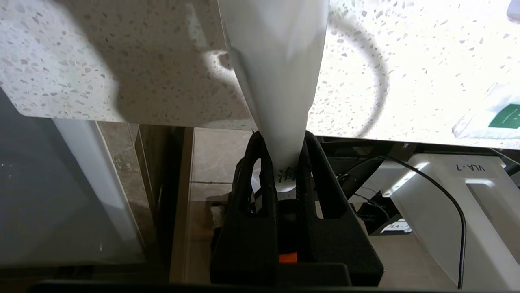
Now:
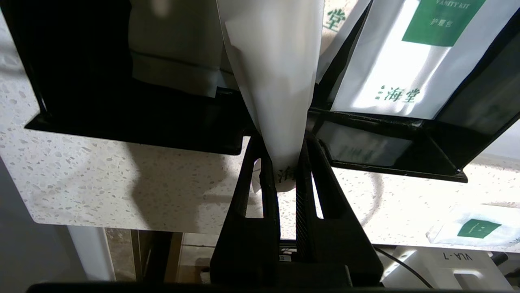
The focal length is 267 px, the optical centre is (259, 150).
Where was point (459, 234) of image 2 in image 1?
[490, 125]
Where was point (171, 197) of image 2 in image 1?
[169, 77]
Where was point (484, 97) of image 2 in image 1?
out of view
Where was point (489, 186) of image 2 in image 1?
out of view
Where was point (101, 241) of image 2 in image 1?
[110, 170]
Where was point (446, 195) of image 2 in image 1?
[487, 73]
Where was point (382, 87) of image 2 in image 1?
out of view
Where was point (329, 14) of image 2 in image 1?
out of view
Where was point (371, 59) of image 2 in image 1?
out of view
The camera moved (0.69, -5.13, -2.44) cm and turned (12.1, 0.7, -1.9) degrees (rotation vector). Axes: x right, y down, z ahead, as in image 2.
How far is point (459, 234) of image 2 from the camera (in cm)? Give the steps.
Match in image 1: (490, 125)
Lens distortion: small
Without the rotation = (490, 125) rotated by (-12.1, -0.7, 1.9) degrees = (485, 189)
Parallax in y = 189 − 234 = -45 px
Pixels from centre = 189 − 150 = 39 px
Depth = (focal length × move down − pixels from centre × move ahead) ÷ parallax = (267 × (-5.13) − 39 × (-2.44)) ÷ (-45) = (-1369.71 − (-95.16)) ÷ (-45) = -1274.55 ÷ (-45) = 28.3 cm
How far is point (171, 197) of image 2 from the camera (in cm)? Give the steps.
Match in image 1: (169, 77)
Lens distortion: small
Without the rotation = (169, 77) rotated by (-12.1, -0.7, 1.9) degrees = (170, 132)
Parallax in y = 132 − 197 = -65 px
Pixels from centre = 132 − 150 = -18 px
Depth = (focal length × move down − pixels from centre × move ahead) ÷ parallax = (267 × (-5.13) − (-18) × (-2.44)) ÷ (-65) = (-1369.71 − 43.92) ÷ (-65) = -1413.63 ÷ (-65) = 21.7 cm
